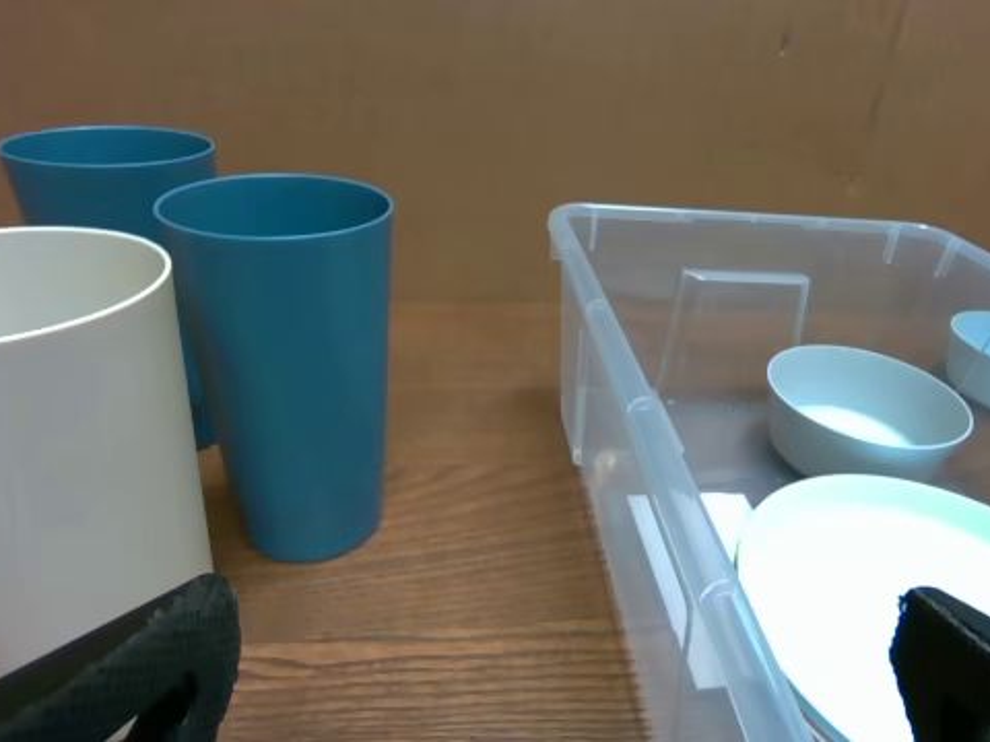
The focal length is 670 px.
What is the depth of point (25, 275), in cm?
22.3
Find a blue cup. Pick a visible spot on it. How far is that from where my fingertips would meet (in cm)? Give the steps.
Where the fingertips would meet: at (566, 610), depth ≈ 9.5 cm
Blue cup: at (291, 353), depth ≈ 26.1 cm
Forward = object depth - fingertip depth = 26.1 - 9.5 = 16.6 cm
Right of the fingertips ≈ -10.9 cm
Down from the fingertips ≈ -4.1 cm
Distance = √(forward² + right² + down²) = √(16.6² + (-10.9)² + (-4.1)²) = 20.3 cm
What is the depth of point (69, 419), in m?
0.17
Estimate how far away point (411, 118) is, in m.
0.54
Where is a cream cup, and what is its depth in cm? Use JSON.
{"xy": [34, 431], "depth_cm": 16.8}
